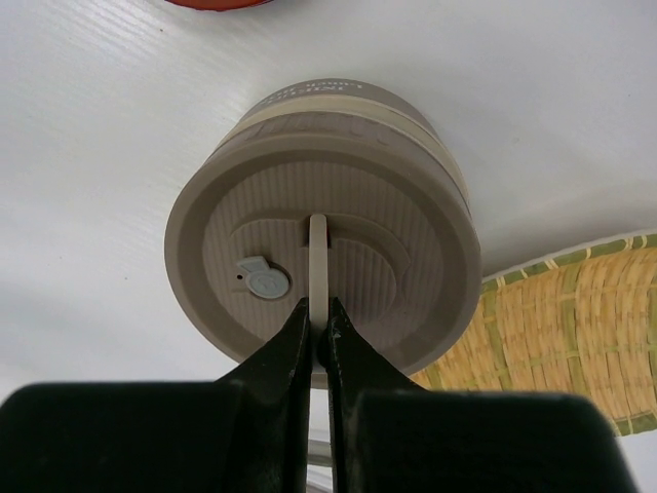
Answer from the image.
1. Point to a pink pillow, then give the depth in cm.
No pink pillow in this image.
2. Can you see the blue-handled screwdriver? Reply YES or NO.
NO.
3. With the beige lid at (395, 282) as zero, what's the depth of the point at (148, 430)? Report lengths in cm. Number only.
-11.2
